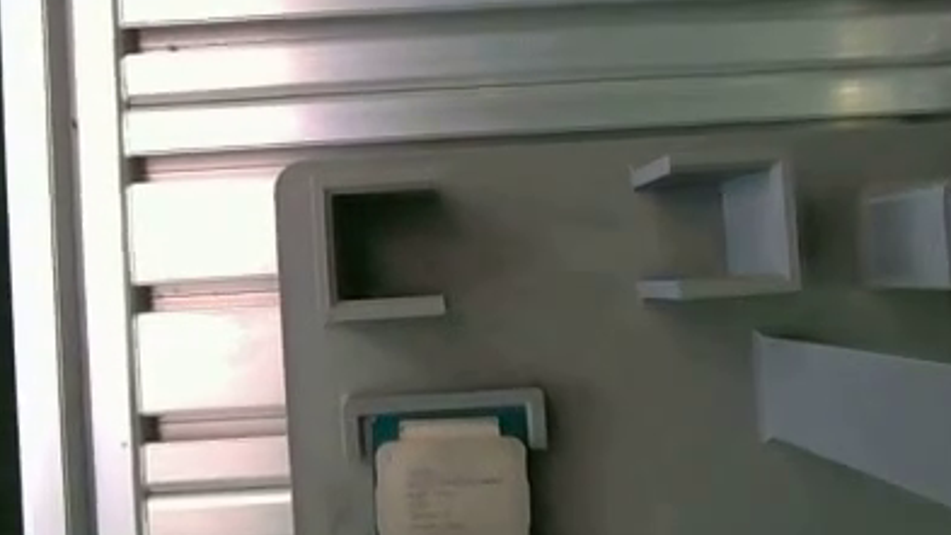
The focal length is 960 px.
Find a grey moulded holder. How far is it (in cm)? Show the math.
Location: (736, 197)
Endpoints: (713, 154), (719, 297)
Apparent span = sqrt((719 - 713)^2 + (297 - 154)^2) = 143 px
True span: about 3.8 cm
Distance = focal length * true span / apparent span = 960 * 3.8 / 143 = 25.5 cm
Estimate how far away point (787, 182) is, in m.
0.250
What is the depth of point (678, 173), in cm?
25.5
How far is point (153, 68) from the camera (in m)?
0.298
